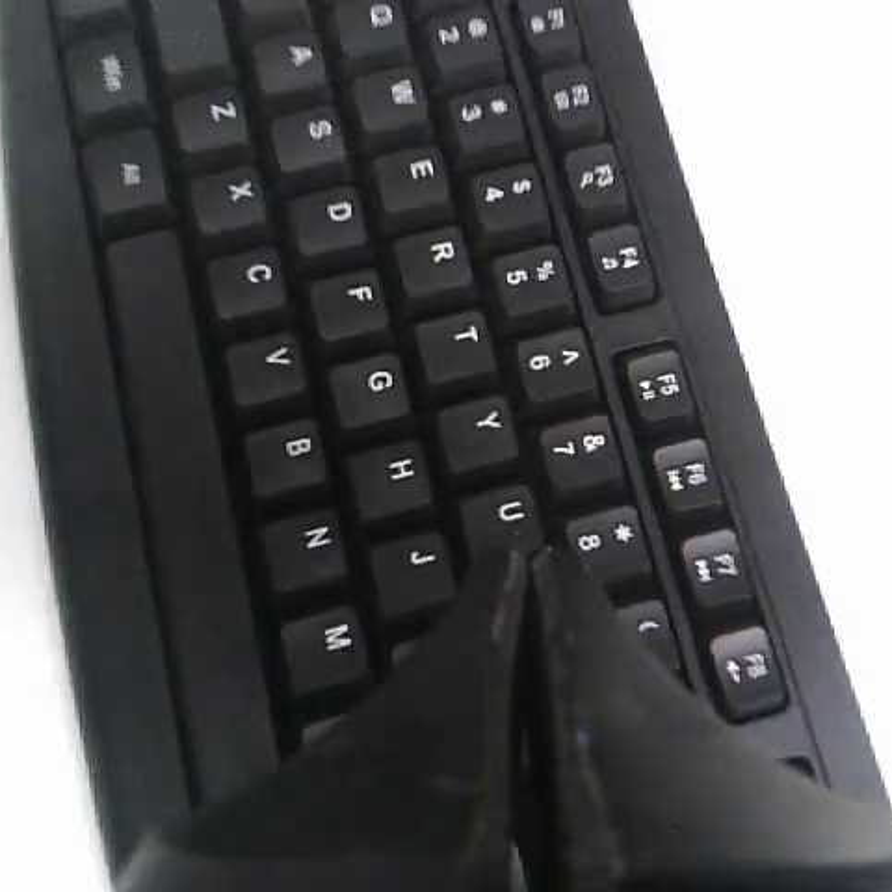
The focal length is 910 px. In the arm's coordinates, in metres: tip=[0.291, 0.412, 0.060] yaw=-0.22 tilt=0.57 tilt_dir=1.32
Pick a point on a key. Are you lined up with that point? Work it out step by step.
Key: pixel (123, 166)
Going straight down, the gripper lands at: (511, 649)
Error right in the image ~ -0.084 m
Error up in the image ~ 0.097 m
Image right, in the arm's axes = (cos(yaw), sin(yaw)) = (cos(-0.22), sin(-0.22)) = (0.976, -0.218)
Image up, in the arm's axes = (-sin(yaw), cos(yaw)) = (0.218, 0.976)
Move = error right * image right + error up * image up = -0.084 * (0.976, -0.218) + 0.097 * (0.218, 0.976) = (-0.061, 0.113) m
New position = tip + move = (0.291, 0.412) + (-0.061, 0.113) = (0.230, 0.525) m
Length of the move = sqrt((-0.061)**2 + 0.113**2) = 0.128 m
Lined up (within 0.02 m)? 0.128 >= 0.02, so no
